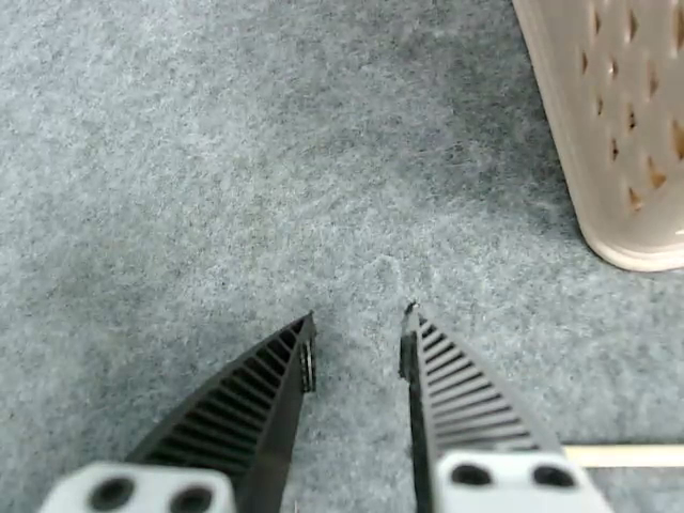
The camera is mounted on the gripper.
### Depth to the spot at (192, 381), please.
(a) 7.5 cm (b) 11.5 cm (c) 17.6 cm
(c)

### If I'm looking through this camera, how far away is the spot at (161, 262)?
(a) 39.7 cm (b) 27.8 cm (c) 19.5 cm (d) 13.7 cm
(c)

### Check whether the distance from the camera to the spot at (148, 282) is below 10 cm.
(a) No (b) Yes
(a)

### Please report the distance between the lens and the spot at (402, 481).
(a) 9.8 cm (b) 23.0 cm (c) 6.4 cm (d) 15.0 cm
(d)

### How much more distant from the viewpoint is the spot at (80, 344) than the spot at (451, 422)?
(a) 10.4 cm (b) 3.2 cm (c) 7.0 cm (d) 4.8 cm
(a)

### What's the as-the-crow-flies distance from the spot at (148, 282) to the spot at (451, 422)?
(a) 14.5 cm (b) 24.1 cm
(a)

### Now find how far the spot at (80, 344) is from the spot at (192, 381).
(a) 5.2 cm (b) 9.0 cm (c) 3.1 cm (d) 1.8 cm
(a)

